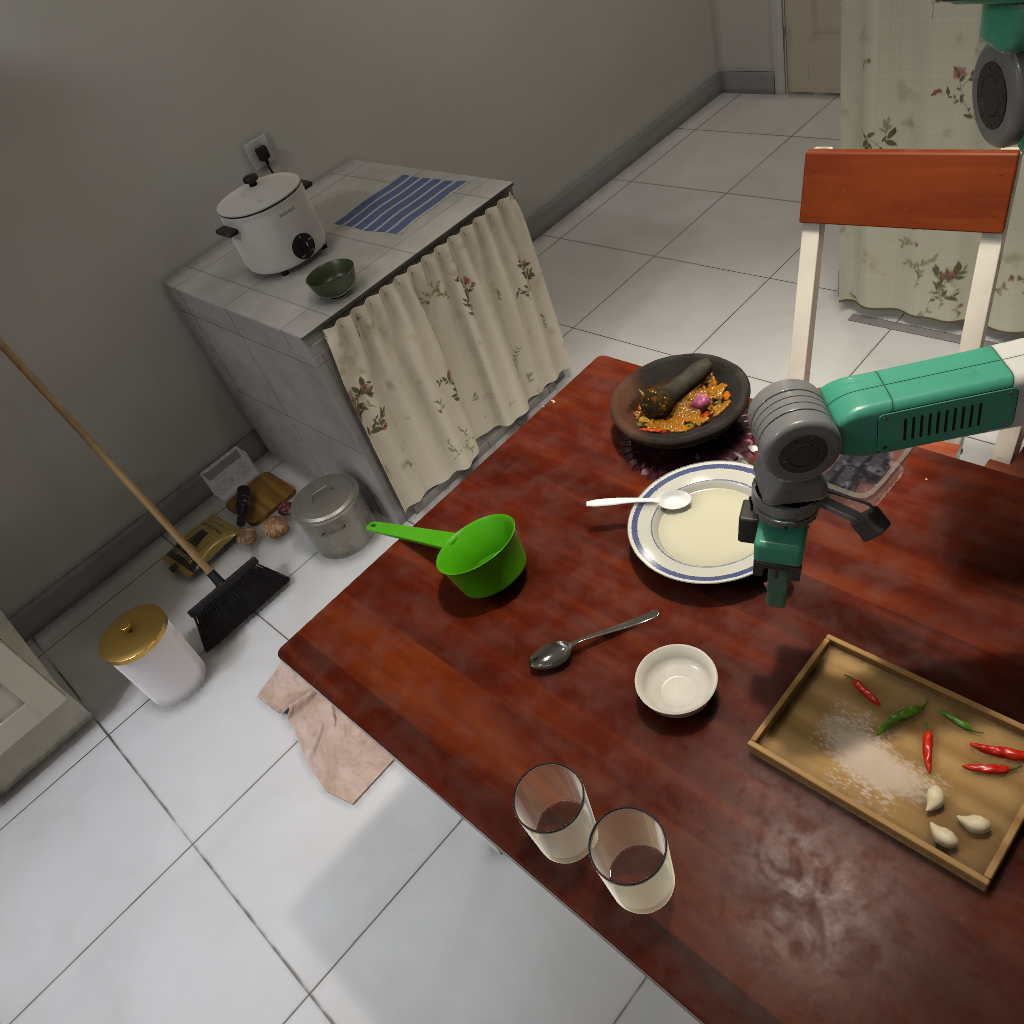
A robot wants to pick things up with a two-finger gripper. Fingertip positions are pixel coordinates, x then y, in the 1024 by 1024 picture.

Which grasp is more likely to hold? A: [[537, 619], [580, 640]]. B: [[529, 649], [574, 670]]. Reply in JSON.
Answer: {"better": "B", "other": "finger_hits_object"}

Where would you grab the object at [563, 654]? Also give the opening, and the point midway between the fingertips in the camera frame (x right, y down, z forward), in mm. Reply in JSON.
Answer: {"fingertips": [[569, 678], [579, 630]], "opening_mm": 77, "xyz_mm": [84, 191, 1121]}

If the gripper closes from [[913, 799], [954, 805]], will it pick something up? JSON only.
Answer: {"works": true}

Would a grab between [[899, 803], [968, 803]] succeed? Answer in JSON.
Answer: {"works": true}

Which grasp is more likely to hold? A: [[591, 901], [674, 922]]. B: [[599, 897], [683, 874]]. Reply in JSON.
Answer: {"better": "B", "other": "slips"}

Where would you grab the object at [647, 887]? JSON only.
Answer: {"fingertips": [[612, 907], [682, 868]]}

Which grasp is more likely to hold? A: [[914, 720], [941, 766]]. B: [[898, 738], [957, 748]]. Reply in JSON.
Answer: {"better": "B", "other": "slips"}

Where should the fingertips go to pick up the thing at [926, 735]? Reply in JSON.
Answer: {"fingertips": [[910, 743], [944, 748]]}

